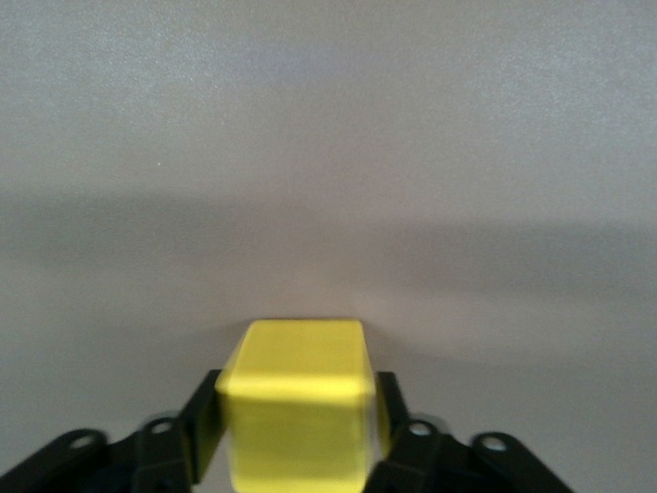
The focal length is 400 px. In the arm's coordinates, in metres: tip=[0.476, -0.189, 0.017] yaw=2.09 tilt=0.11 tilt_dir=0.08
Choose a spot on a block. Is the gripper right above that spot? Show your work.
Block: at (295, 387)
Going straight down, the gripper lands at: (304, 392)
Gap right in the picture: about 0.001 m
Gap up in the picture: about 0.021 m
Picture right, in the arm's axes = (cos(yaw), sin(yaw)) = (cos(2.09), sin(2.09)) = (-0.496, 0.868)
Picture up, in the arm's axes = (-sin(yaw), cos(yaw)) = (-0.868, -0.496)
Move = gap right * picture right + gap up * picture up = 0.001 * (-0.496, 0.868) + 0.021 * (-0.868, -0.496) = (-0.019, -0.010) m
Target = tip + move = (0.476, -0.189) + (-0.019, -0.010) = (0.457, -0.199) m
Length of the move = sqrt((-0.019)^2 + (-0.010)^2) = 0.021 m
Lined up (within 0.02 m)? 0.021 >= 0.02, so no
